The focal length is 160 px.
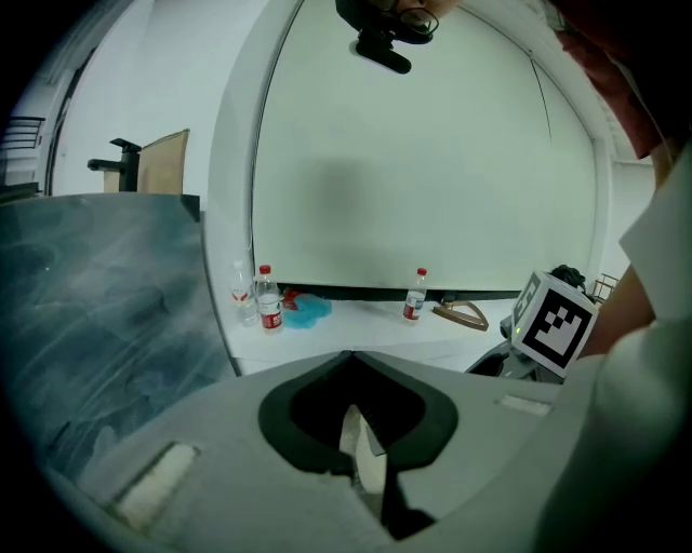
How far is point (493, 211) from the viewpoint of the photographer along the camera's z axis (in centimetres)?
57.3

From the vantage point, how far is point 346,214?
1.807ft

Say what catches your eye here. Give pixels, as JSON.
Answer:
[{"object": "wooden triangular hanger", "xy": [462, 314]}]

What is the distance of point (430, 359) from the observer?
0.534 m

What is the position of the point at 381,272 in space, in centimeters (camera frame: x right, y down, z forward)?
(13.7, -0.4, 63.0)

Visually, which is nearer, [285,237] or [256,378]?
[256,378]

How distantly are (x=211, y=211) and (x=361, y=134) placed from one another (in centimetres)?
52.8

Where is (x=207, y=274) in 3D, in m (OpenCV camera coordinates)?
(-0.361, 0.003, 0.348)

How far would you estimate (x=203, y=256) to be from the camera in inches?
13.06

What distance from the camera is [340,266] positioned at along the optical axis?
0.610m

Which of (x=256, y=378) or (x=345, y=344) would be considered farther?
(x=345, y=344)

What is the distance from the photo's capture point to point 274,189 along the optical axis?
0.504 meters

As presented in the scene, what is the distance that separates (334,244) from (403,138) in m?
0.470

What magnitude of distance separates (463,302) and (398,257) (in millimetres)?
473

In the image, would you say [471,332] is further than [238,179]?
Yes

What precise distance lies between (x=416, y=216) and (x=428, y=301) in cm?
44.0

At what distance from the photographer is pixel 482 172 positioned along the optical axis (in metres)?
0.515

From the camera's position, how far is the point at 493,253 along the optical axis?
25.13 inches
